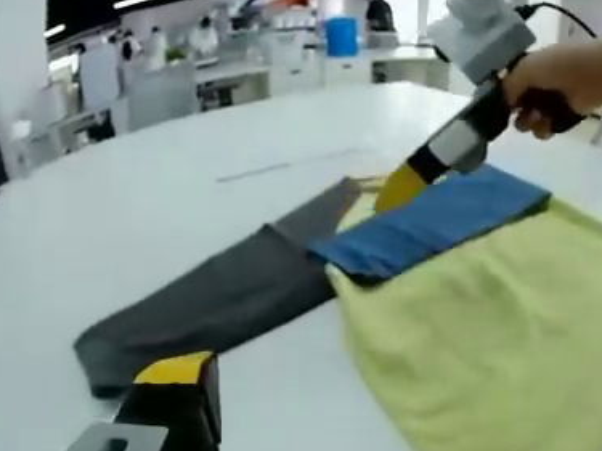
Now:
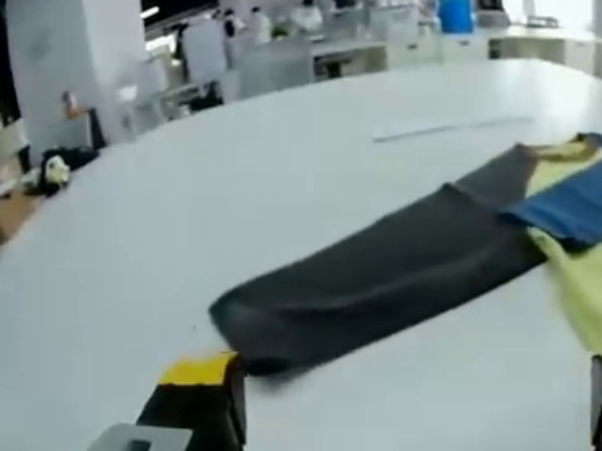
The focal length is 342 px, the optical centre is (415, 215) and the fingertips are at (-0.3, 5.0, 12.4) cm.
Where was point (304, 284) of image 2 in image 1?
[146, 320]
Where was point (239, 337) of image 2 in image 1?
[95, 370]
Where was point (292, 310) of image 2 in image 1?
[136, 344]
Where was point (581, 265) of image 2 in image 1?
[371, 299]
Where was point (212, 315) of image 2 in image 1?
[76, 350]
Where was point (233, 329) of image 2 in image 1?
[90, 363]
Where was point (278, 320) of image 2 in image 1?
[125, 353]
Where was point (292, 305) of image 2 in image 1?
[136, 339]
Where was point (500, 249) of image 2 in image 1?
[299, 285]
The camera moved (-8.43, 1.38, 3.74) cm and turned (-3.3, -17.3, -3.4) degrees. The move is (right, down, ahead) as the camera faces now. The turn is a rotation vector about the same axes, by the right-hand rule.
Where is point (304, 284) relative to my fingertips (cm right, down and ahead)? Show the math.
In image 1: (146, 320)
Lens distortion: too large to triangulate
Depth by eye ≈ 24.6 cm
Right of the camera ≈ -8.4 cm
Down from the camera ≈ 5.2 cm
From the fingertips = (right, down, depth) - fingertips = (-8.4, 5.2, 24.6) - (-0.3, 5.0, 12.4) = (-8.1, 0.2, 12.2) cm
Between the fingers? no
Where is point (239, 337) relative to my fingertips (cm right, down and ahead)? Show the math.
In image 1: (95, 370)
Lens distortion: too large to triangulate
Depth by eye ≈ 19.4 cm
Right of the camera ≈ -11.6 cm
Down from the camera ≈ 8.1 cm
From the fingertips = (right, down, depth) - fingertips = (-11.6, 8.1, 19.4) - (-0.3, 5.0, 12.4) = (-11.3, 3.1, 7.0) cm
Between the fingers? no
